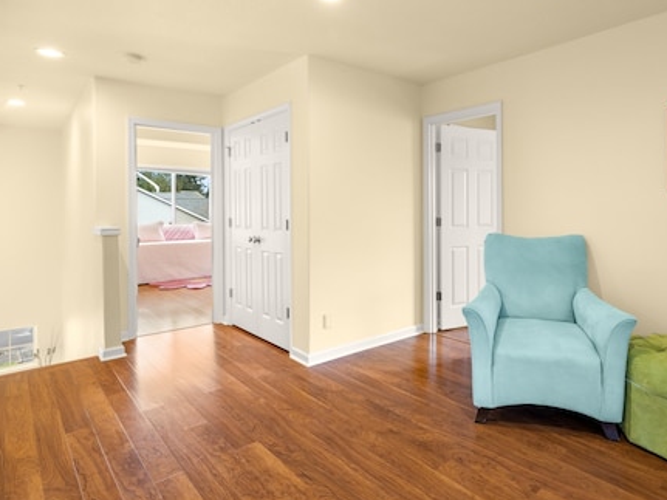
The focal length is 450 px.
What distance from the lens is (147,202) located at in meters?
9.24

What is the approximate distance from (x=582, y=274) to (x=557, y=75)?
4.81 feet

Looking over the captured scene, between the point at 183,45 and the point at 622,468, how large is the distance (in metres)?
3.71

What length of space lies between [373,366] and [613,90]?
8.53 feet

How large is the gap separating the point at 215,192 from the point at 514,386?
11.6 feet

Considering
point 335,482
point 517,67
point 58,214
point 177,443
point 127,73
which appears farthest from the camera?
point 58,214

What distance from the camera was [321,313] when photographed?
11.8 ft

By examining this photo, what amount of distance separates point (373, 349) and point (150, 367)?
1.74 metres

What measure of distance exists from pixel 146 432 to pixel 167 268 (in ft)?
18.5

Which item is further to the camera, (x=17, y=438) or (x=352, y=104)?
(x=352, y=104)

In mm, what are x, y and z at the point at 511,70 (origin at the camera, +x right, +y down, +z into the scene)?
(1432, -1443, 3360)

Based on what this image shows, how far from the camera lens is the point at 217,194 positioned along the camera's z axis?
482 centimetres

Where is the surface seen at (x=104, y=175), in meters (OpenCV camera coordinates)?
(-1.99, -0.67, 4.20)

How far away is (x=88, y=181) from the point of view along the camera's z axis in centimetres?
453

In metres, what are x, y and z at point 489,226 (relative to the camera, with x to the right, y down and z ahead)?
(1.59, -0.24, 4.36)

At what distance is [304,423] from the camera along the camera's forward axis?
264 centimetres

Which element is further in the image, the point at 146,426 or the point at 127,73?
the point at 127,73

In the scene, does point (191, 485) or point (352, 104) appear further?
point (352, 104)

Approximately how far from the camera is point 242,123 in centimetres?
441

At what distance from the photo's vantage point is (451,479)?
2013 millimetres

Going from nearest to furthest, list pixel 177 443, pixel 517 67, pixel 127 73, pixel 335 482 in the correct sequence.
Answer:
1. pixel 335 482
2. pixel 177 443
3. pixel 517 67
4. pixel 127 73

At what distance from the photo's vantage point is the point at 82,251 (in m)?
5.00

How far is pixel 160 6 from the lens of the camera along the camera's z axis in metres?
2.68
